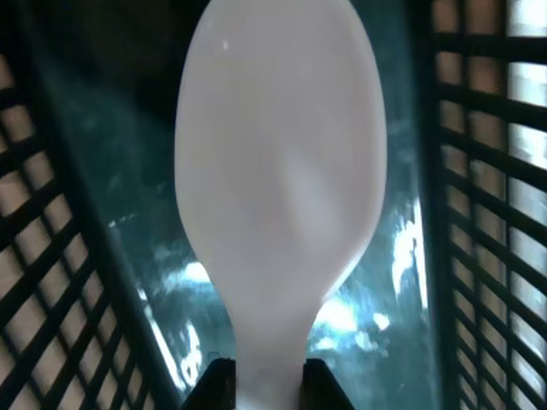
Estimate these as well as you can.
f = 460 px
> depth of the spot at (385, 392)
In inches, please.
7.2
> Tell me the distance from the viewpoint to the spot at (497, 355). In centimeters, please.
12.8
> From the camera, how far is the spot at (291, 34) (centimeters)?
10.5
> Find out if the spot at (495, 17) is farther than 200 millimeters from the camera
no
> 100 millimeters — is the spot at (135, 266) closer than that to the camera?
no
